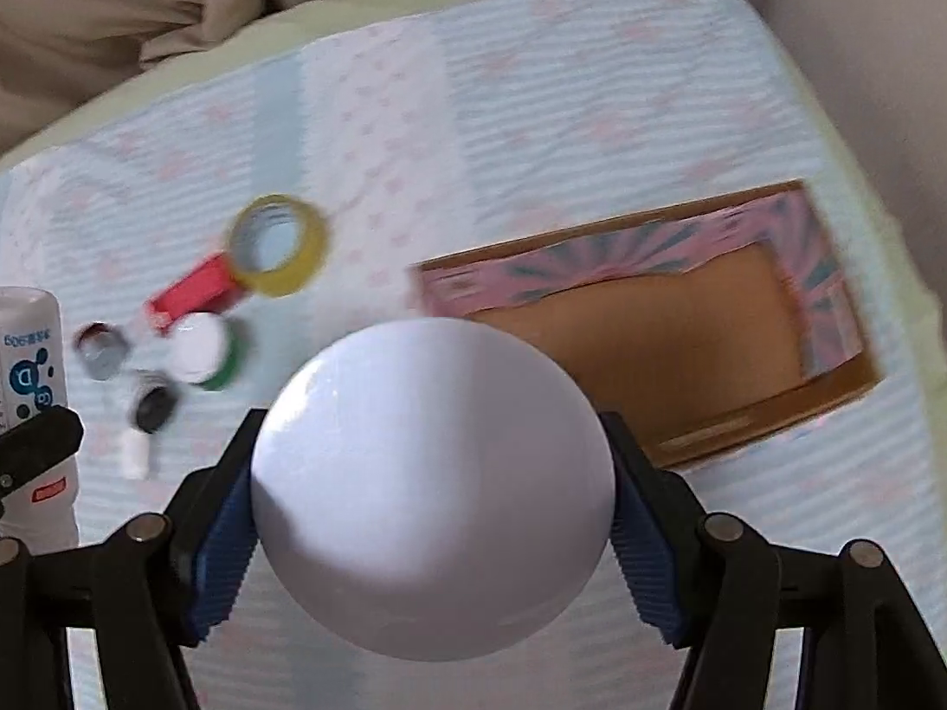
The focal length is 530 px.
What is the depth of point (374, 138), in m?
0.55
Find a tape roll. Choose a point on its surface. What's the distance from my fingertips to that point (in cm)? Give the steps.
Where the fingertips would meet: pixel (435, 428), depth ≈ 12.9 cm
Tape roll: pixel (278, 238), depth ≈ 53.4 cm
Forward = object depth - fingertip depth = 53.4 - 12.9 = 40.5 cm
Right of the fingertips ≈ -16.0 cm
Down from the fingertips ≈ -8.2 cm
Distance = √(forward² + right² + down²) = √(40.5² + (-16.0)² + (-8.2)²) = 44.3 cm
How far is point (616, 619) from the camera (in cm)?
33.9
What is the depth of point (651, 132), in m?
0.48
